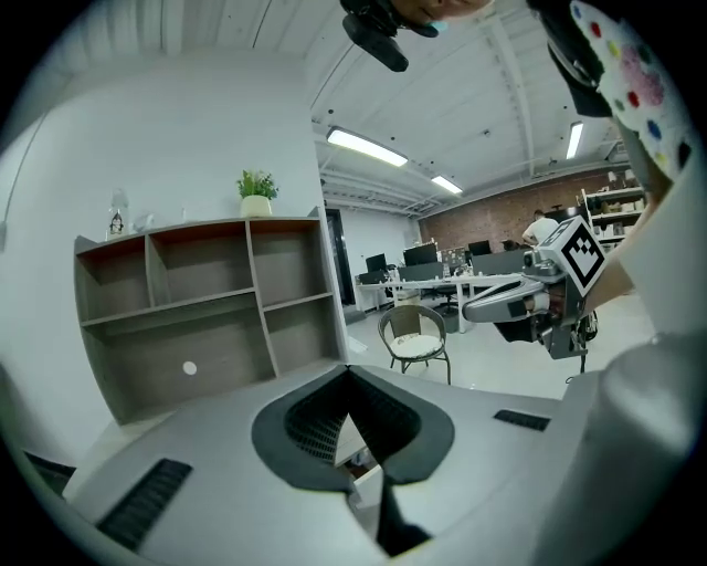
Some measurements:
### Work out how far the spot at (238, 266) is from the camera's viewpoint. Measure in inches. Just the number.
20.7

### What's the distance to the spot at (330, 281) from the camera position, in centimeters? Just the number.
60.7

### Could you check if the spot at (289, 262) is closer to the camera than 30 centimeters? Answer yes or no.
no

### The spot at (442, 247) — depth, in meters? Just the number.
5.078

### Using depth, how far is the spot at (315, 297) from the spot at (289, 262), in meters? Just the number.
0.195

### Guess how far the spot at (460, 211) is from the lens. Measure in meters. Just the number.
4.426

